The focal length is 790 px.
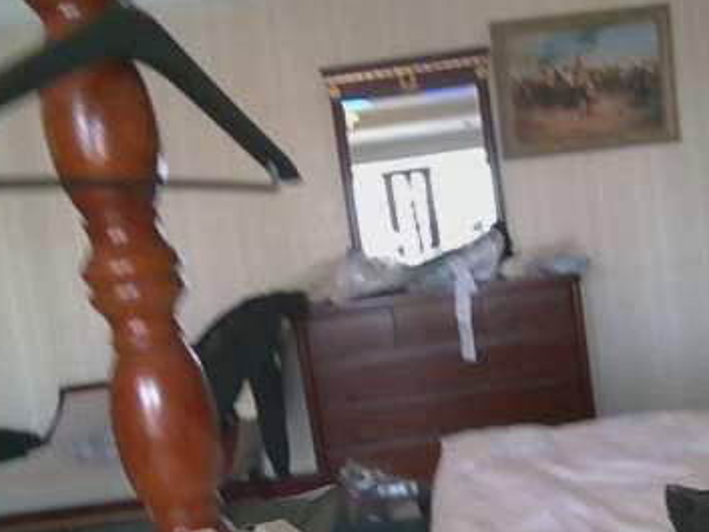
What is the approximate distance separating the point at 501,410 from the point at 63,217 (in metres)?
2.19

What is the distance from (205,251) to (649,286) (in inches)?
81.44

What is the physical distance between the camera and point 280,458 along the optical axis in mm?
2936

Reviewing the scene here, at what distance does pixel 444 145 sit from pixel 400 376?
1.09 metres

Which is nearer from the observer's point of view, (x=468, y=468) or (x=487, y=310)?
(x=468, y=468)

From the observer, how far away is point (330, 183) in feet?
12.20

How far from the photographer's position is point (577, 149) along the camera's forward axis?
3593mm

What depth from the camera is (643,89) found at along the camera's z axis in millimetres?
3548

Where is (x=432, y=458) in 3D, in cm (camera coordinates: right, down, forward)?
(32.6, 79.9, 322.0)

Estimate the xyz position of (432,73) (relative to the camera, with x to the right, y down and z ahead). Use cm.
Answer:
(36.1, -85.9, 360.7)

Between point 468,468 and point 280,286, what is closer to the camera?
point 468,468

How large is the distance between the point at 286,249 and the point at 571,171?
1.36 meters

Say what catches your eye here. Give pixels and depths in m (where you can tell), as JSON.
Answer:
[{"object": "clothes hanger", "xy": [117, 35]}, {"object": "wooden stand", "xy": [115, 272], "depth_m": 0.630}]

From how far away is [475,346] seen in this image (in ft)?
10.40

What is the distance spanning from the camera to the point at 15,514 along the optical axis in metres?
3.11

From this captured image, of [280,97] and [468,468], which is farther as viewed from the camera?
[280,97]

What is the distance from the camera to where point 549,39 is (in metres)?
3.59

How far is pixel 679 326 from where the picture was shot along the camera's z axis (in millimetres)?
3562
